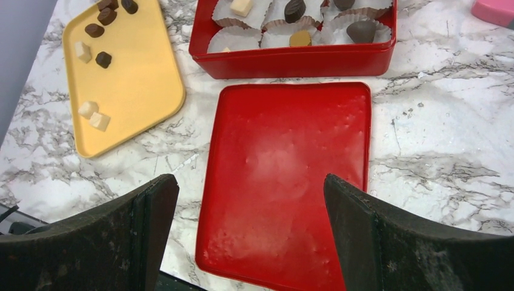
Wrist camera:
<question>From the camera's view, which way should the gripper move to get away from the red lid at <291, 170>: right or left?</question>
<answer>left</answer>
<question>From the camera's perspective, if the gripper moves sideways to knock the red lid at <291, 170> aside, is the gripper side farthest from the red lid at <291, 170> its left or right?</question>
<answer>left</answer>
